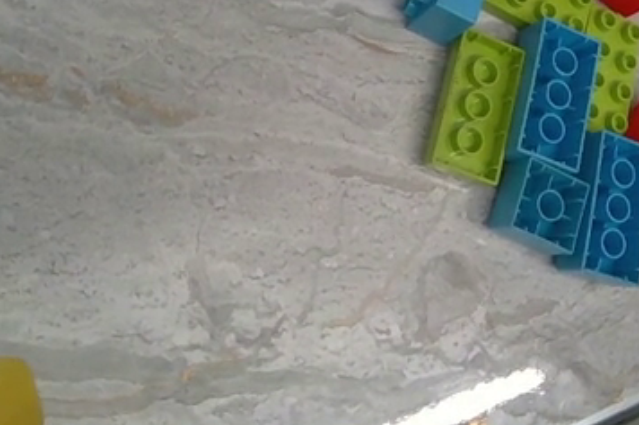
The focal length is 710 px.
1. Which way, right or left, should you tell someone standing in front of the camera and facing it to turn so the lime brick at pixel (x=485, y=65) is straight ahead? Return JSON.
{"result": "left"}
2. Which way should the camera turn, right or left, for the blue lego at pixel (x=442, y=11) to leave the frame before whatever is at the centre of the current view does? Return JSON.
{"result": "left"}
